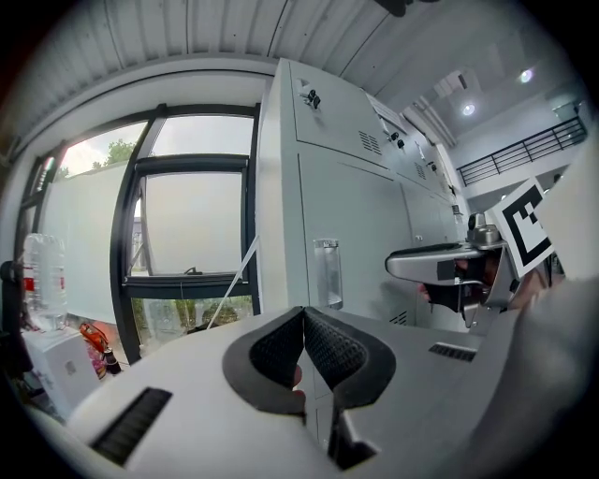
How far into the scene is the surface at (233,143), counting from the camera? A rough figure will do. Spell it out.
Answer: ninety-one centimetres
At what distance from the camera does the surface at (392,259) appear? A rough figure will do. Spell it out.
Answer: fifteen centimetres
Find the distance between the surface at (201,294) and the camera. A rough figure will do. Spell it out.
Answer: sixty-nine centimetres
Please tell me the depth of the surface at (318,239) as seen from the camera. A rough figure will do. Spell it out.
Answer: twenty centimetres
